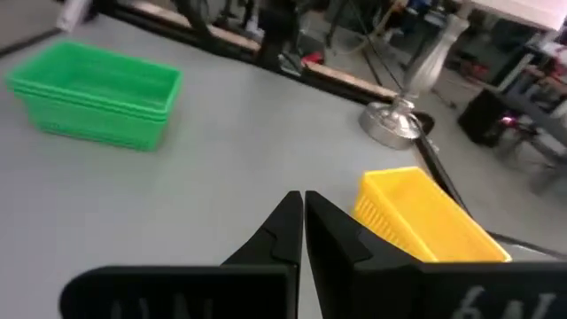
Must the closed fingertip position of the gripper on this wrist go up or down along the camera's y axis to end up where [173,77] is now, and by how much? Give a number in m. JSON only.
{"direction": "up", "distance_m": 0.130}

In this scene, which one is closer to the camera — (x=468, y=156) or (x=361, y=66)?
(x=468, y=156)

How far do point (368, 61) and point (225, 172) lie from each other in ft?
11.54

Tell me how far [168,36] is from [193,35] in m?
0.05

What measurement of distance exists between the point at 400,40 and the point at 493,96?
128.4 centimetres

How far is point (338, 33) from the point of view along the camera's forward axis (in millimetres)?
3431

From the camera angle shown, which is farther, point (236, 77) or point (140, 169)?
point (236, 77)

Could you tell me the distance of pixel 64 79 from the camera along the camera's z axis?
1.175 ft

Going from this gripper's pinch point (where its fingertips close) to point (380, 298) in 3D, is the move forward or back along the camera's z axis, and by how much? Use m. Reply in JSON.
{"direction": "back", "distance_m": 0.064}

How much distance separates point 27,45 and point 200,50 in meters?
0.29

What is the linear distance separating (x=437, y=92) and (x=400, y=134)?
3480 millimetres

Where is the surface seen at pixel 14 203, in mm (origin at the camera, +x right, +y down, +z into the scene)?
(-243, 40, 260)

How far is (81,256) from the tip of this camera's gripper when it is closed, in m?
0.24

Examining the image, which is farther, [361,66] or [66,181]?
[361,66]

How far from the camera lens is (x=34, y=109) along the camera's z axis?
304mm

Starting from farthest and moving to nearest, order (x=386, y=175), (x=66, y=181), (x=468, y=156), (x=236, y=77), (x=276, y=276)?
(x=468, y=156)
(x=236, y=77)
(x=386, y=175)
(x=66, y=181)
(x=276, y=276)

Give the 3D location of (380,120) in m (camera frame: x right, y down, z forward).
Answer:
(0.193, -0.077, 0.569)

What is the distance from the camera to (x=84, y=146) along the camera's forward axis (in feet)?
1.10

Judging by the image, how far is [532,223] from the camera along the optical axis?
1952 millimetres

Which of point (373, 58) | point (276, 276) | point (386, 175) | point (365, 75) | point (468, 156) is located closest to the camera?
point (276, 276)

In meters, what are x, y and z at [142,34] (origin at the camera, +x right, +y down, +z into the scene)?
(-0.295, -0.262, 0.603)

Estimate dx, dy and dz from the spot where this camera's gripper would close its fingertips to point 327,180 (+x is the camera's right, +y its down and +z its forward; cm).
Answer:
(5.6, 1.3, 32.0)

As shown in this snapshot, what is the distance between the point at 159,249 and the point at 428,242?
329mm

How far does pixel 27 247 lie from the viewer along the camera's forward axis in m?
0.24

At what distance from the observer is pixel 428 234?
383mm

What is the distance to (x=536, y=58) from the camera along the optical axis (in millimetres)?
2774

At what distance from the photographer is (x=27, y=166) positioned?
0.955 ft
